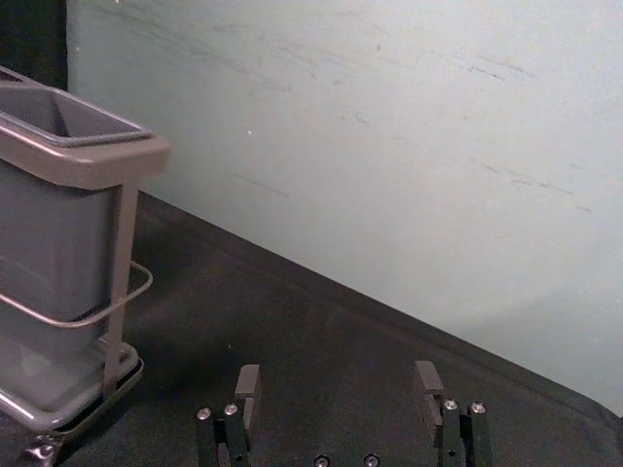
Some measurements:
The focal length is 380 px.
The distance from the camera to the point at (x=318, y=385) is 29 centimeters.
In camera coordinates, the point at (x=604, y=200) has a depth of 57 centimeters.
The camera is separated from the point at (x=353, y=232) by 74 centimeters.
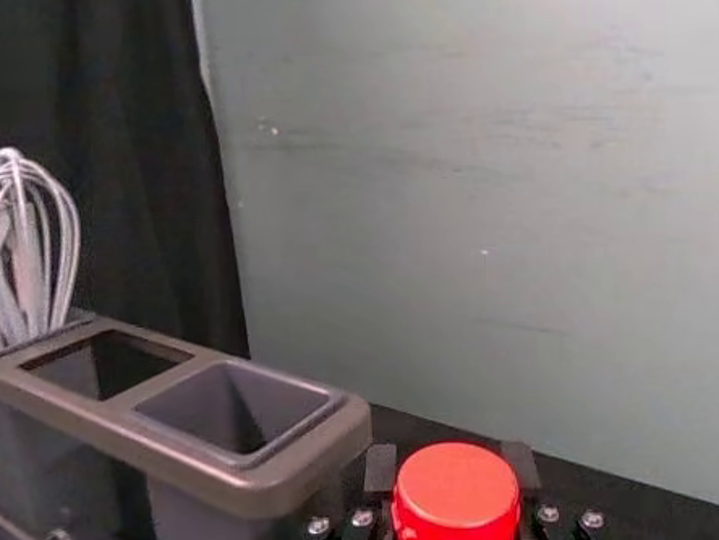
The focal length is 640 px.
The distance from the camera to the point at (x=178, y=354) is 28 centimeters.
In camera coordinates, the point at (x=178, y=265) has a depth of 96 centimeters.
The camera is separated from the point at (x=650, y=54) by 59 centimeters.
